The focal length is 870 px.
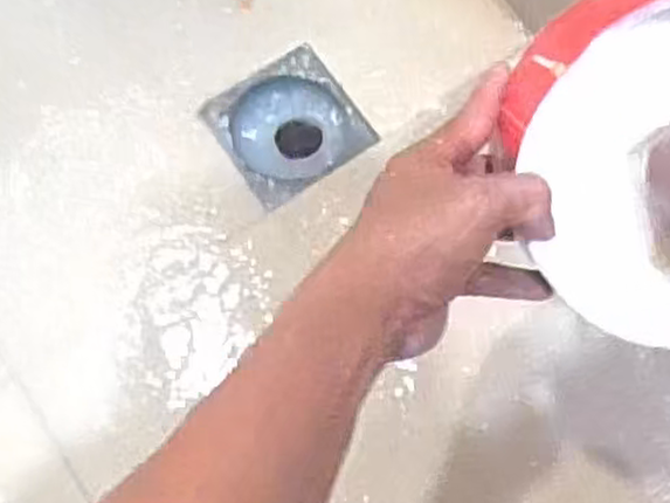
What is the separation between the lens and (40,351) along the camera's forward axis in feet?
2.38

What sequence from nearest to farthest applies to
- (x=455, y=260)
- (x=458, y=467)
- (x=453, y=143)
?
(x=455, y=260) < (x=453, y=143) < (x=458, y=467)

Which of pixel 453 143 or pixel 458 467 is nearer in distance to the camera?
pixel 453 143

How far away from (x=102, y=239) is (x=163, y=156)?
90 millimetres

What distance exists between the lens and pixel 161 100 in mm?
787

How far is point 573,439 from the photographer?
0.69 metres

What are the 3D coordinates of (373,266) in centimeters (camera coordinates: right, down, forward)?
(1.5, 0.6, 34.8)

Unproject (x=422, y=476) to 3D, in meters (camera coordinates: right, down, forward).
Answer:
(0.068, 0.176, 0.681)

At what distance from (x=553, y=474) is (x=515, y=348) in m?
0.10

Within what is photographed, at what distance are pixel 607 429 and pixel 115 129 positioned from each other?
48.4cm

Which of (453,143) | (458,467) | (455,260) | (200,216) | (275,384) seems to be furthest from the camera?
(200,216)

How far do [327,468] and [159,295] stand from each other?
44.0 cm

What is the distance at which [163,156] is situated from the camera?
2.528 feet

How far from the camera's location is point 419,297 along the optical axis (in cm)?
36.2

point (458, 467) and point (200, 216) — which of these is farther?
point (200, 216)

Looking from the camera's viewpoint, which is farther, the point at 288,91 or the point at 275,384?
the point at 288,91

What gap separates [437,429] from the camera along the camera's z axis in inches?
27.04

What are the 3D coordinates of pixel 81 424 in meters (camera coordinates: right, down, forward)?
(-0.207, 0.141, 0.719)

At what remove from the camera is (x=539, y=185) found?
1.252 feet

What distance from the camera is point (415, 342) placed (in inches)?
14.60

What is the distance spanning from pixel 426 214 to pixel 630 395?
1.318ft

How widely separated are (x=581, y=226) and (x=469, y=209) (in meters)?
0.15

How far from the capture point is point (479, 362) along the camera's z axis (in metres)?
0.69
